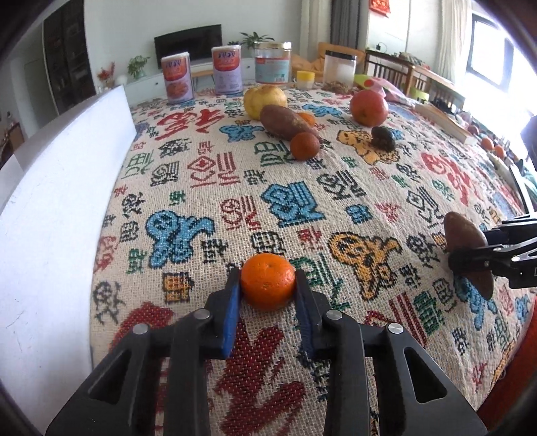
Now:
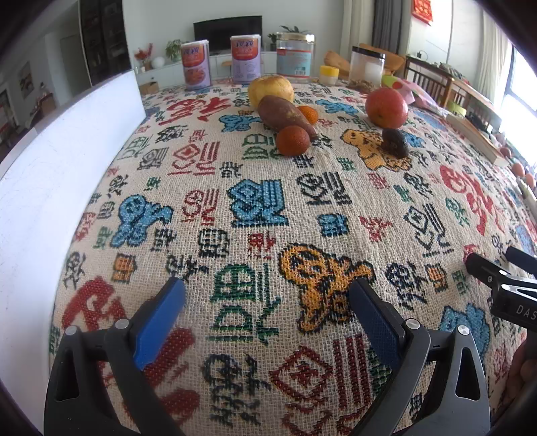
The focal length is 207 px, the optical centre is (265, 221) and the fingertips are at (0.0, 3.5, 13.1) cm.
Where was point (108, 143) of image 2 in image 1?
[110, 160]
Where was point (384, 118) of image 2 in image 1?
[368, 117]
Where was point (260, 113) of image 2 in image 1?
[264, 122]
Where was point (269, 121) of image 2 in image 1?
[275, 129]
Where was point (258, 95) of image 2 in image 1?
[256, 105]
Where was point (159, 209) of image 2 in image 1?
[197, 221]
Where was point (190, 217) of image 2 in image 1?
[234, 225]
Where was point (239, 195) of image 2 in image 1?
[273, 199]
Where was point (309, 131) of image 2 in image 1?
[317, 136]
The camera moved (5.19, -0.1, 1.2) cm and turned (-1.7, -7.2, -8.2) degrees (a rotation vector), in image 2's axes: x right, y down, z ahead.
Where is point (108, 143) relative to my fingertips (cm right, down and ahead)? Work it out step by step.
Match in image 1: (110, 160)
Lens distortion: too large to triangulate
Estimated depth ≈ 18.9 cm
Right of the camera ≈ -19.7 cm
Down from the camera ≈ -9.7 cm
From the fingertips = (right, down, depth) - fingertips = (-19.7, -9.7, 18.9) - (0.0, 3.5, 13.1) = (-19.7, -13.2, 5.8) cm
Between the fingers? no
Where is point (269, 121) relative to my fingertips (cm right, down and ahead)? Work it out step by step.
Match in image 1: (275, 129)
Lens distortion: small
Without the rotation = (275, 129) rotated by (1.7, 7.2, 8.2) degrees = (316, 124)
Parallax in x = 316 - 269 = 47 px
Pixels from centre = 316 - 265 = 51 px
Depth = (focal length · move right - pixels from centre · move ahead) / parallax = (207 · 5.19 - 51 · 1.2) / 47 = (1074.33 - 61.2) / 47 = 1013.13 / 47 = 21.6 cm
Right of the camera ≈ 0.4 cm
Down from the camera ≈ -11.4 cm
From the fingertips = (right, down, depth) - fingertips = (0.4, -11.4, 21.6) - (0.0, 3.5, 13.1) = (0.4, -14.9, 8.5) cm
Between the fingers? no
